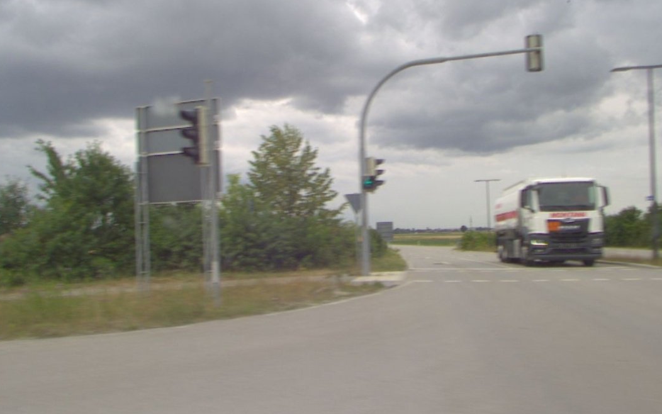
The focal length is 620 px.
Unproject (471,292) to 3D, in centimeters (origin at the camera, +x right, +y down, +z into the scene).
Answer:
(294, 172, 1300)

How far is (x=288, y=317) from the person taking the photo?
9.45m

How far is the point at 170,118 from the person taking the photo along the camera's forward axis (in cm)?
1300

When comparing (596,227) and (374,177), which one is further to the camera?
(596,227)

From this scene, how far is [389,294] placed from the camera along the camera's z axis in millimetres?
12804

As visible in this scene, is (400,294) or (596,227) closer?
(400,294)

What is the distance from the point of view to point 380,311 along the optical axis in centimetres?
1011

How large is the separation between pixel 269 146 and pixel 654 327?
17.7 meters

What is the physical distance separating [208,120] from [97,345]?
169 inches

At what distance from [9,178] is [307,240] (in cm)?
1004

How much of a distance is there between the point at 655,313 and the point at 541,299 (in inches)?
90.1

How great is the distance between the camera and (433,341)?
749 centimetres

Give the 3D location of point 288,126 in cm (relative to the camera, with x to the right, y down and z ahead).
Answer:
(-167, -299, 2413)

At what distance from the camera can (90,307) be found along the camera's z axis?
9.99 meters

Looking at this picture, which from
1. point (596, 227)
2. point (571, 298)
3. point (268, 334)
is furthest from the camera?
point (596, 227)

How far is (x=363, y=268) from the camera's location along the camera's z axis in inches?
704

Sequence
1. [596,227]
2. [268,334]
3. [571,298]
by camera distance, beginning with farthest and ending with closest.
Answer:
[596,227] > [571,298] > [268,334]

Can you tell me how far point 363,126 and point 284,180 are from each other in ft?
21.7

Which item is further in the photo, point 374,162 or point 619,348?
point 374,162

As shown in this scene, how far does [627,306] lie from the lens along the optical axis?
33.7 feet

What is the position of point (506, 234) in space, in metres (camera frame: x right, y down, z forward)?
(7.58, 1.18, 27.00)

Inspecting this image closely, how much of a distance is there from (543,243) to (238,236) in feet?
33.9

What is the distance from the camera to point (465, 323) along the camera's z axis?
8.78m
